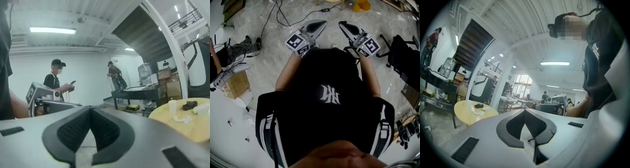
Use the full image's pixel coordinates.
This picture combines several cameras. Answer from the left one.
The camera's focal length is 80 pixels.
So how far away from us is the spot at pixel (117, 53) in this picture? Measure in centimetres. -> The spot at pixel (117, 53) sits about 413.0 cm away.
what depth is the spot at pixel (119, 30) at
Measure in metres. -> Roughly 2.192 m from the viewpoint.
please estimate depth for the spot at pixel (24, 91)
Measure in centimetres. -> Close to 175.3 cm.
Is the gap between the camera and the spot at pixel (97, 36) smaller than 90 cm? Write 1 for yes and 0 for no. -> 0
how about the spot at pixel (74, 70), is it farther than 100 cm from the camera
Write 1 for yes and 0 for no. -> 1
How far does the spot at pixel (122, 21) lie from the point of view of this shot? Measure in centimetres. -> Looks like 185.3 cm.
